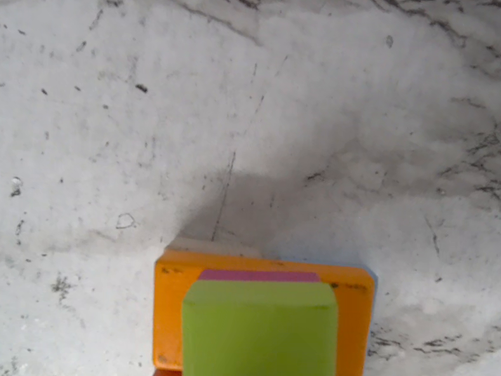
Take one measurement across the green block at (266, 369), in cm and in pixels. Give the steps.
Physical size: about 2.9 cm
Edges: (183, 368), (334, 371)
Size in the image = sqrt((334 - 183)^2 + (371 - 368)^2) = 151 px
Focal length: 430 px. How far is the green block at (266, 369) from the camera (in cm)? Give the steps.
Distance from the camera = focal length * physical size / size in the image = 430 * 2.9 / 151 = 8.3 cm
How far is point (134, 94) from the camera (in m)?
0.130
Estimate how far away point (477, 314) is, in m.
0.141
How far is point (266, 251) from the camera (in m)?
0.139
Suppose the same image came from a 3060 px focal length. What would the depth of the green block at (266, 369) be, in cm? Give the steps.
Distance from the camera = focal length * physical size / size in the image = 3060 * 2.9 / 151 = 58.8 cm
